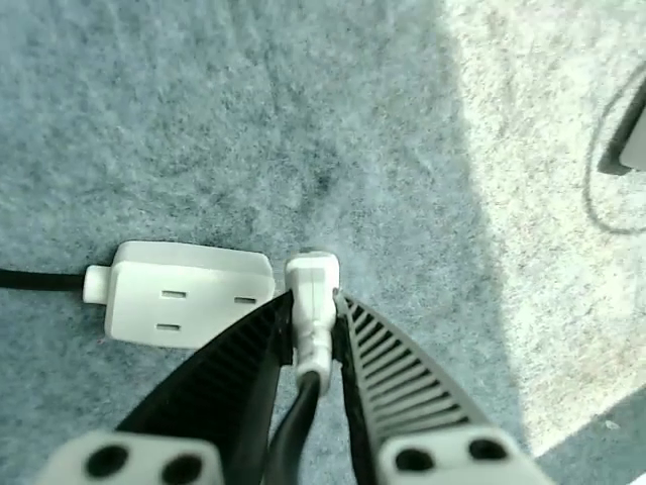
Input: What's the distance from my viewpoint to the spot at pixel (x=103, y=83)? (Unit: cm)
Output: 12.2 cm
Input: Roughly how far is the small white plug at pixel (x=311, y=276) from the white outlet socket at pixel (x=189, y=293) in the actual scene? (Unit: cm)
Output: 4.5 cm
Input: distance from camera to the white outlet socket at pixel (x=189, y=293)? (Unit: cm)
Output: 14.7 cm
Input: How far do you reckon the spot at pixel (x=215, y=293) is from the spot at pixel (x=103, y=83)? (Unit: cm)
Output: 6.9 cm
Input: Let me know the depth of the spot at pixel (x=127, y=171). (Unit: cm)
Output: 13.4 cm
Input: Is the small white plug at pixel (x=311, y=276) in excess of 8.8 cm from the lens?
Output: yes
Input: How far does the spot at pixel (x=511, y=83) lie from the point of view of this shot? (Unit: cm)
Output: 16.7 cm
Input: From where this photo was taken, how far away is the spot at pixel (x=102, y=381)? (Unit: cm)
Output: 16.2 cm
